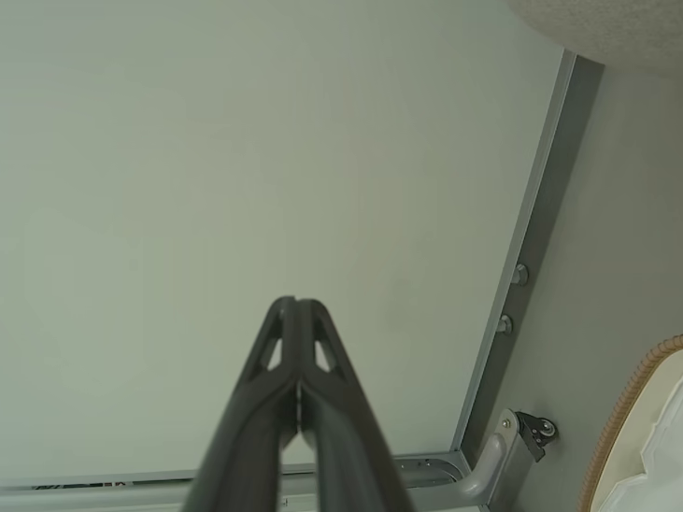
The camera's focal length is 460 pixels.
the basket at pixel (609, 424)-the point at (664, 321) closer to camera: the basket at pixel (609, 424)
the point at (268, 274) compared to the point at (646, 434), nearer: the point at (646, 434)
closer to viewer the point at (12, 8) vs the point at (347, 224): the point at (12, 8)
